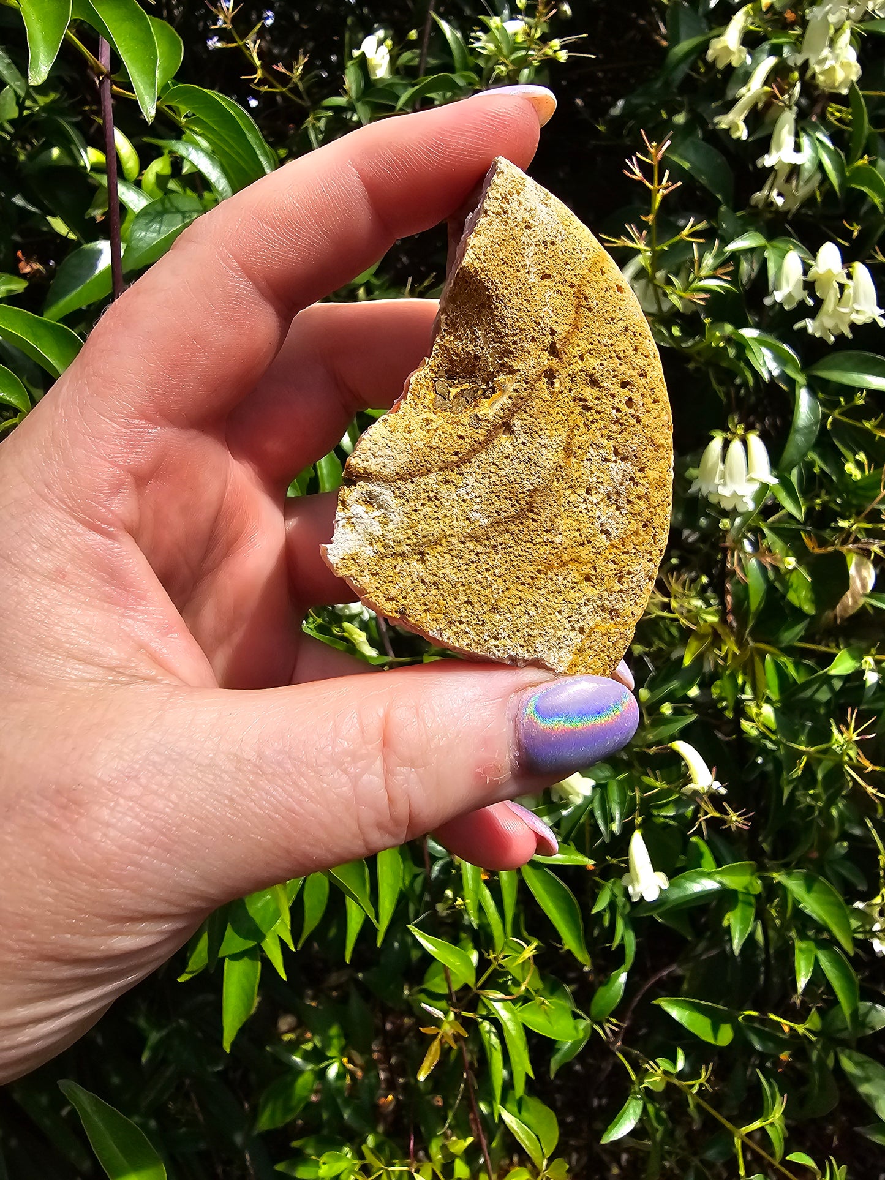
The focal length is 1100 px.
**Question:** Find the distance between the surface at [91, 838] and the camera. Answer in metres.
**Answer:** Its depth is about 0.13 m.

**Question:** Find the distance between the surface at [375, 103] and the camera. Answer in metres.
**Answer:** Its depth is about 0.22 m.

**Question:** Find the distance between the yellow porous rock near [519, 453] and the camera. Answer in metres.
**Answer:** Its depth is about 0.14 m.

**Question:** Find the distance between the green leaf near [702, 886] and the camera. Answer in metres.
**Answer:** Its depth is about 0.22 m.

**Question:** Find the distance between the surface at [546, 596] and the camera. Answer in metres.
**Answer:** Its depth is about 0.15 m.

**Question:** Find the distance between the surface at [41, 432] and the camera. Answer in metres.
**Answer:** Its depth is about 0.15 m.

